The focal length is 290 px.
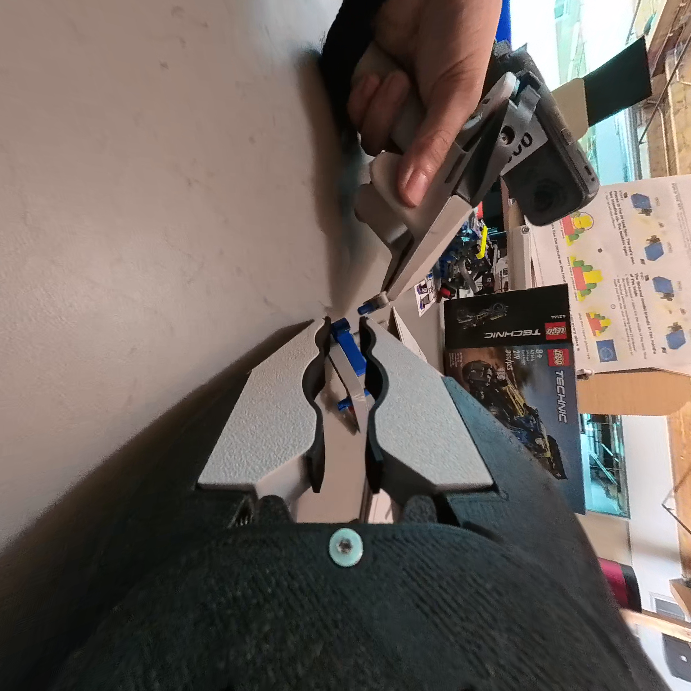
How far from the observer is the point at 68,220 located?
0.072 meters

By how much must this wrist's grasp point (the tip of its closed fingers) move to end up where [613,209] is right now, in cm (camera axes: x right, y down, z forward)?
(40.8, -19.3, 28.9)

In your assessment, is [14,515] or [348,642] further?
[14,515]

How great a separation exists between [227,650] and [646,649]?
8.348 m

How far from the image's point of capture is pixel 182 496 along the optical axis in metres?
0.061

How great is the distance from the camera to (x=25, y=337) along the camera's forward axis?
0.213 feet

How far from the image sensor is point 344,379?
15.2 cm

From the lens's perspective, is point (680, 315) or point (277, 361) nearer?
point (277, 361)

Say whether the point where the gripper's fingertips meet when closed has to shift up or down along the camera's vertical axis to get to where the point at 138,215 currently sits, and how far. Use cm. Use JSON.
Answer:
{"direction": "up", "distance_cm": 2.4}

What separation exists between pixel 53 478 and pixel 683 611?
27.005ft

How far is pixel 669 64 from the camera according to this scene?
4.468m

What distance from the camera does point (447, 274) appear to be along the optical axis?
37.5cm

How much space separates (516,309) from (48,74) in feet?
1.314

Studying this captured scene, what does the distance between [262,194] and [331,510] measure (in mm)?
163

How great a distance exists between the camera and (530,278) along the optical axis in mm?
421

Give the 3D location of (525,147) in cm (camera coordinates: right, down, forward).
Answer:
(12.7, -13.9, 20.4)

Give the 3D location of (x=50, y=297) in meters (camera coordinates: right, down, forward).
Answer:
(-0.070, -0.011, 0.069)

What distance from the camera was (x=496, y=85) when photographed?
0.581 feet

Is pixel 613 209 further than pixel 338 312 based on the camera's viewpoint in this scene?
Yes

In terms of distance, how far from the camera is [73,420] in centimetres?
7.1

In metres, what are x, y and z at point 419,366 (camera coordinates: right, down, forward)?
(0.025, 0.007, 0.099)

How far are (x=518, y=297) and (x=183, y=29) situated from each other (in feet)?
1.223

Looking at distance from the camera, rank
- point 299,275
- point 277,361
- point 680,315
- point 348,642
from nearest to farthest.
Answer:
point 348,642 → point 277,361 → point 299,275 → point 680,315

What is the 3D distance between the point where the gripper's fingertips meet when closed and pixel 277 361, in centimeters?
6.1

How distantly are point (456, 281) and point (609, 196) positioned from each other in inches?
11.50

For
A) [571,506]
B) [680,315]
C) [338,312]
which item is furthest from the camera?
[680,315]

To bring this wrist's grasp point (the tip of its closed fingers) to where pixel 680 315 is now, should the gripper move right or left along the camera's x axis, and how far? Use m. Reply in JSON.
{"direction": "right", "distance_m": 0.482}
